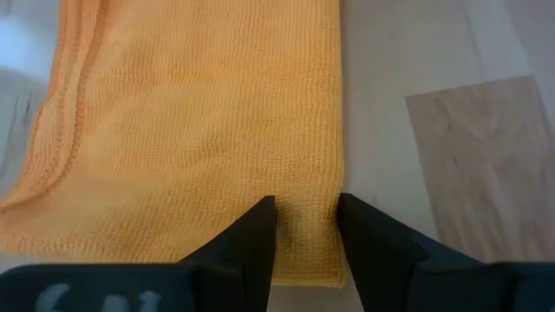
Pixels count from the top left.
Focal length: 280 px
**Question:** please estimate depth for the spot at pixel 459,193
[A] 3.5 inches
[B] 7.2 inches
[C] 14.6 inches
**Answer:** [A]

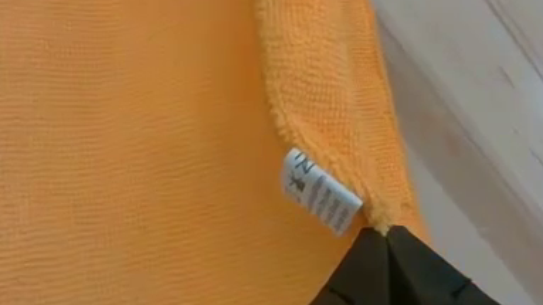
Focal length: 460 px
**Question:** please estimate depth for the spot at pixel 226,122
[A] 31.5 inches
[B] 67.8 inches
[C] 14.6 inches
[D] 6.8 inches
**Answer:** [D]

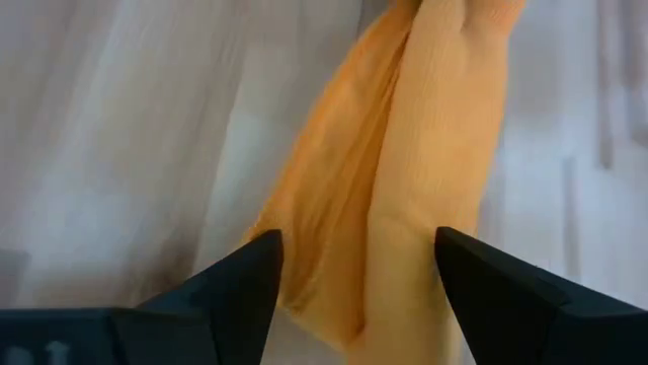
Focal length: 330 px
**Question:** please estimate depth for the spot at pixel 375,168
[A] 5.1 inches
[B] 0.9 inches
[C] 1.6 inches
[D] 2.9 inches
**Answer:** [A]

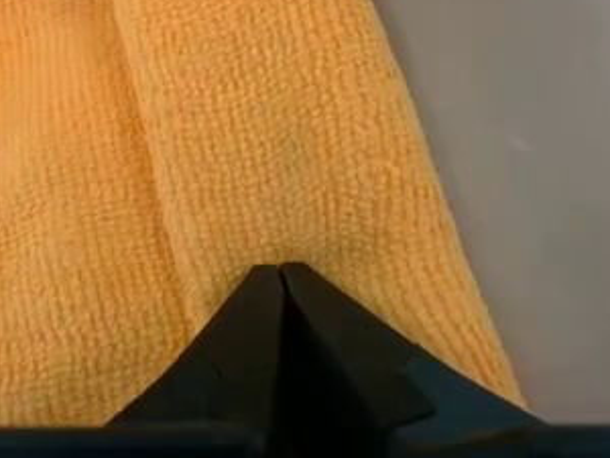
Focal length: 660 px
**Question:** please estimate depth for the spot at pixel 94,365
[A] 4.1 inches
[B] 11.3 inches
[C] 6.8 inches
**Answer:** [A]

